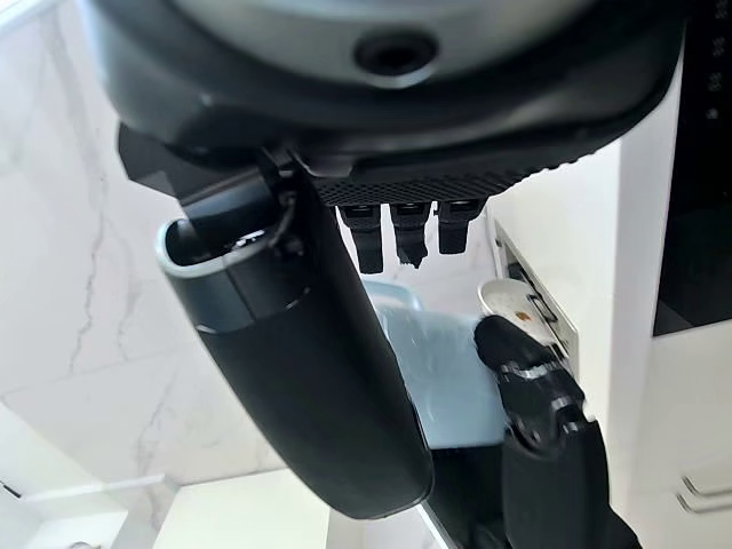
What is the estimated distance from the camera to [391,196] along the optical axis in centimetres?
8.4

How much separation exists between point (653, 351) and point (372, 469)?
47.5cm

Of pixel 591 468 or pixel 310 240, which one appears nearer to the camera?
pixel 310 240

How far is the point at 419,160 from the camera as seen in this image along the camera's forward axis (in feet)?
0.192

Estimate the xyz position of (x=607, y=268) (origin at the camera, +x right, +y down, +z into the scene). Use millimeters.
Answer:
(232, -20, 326)

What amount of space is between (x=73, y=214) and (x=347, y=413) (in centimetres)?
107.9

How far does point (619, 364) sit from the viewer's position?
0.386m

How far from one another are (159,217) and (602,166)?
913 mm

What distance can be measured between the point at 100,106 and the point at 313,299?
3.134 ft

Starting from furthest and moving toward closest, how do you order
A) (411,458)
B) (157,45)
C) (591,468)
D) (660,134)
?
(660,134), (591,468), (411,458), (157,45)

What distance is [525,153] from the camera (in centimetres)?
5.8

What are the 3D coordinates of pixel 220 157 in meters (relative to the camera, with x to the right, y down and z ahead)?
(-0.024, -0.022, 0.058)

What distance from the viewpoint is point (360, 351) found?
0.075m

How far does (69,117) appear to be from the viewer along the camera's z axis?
0.747 m

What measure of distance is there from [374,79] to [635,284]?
0.374 meters

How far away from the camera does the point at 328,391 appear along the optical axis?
0.240 ft

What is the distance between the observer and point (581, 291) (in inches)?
15.72

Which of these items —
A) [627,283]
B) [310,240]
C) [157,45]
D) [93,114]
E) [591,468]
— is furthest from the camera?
[93,114]

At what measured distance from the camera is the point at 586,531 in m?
0.164

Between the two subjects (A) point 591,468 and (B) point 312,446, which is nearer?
(B) point 312,446

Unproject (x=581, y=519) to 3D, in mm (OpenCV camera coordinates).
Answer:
(103, 109, 163)

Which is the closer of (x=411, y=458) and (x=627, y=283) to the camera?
(x=411, y=458)

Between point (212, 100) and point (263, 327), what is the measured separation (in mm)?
38
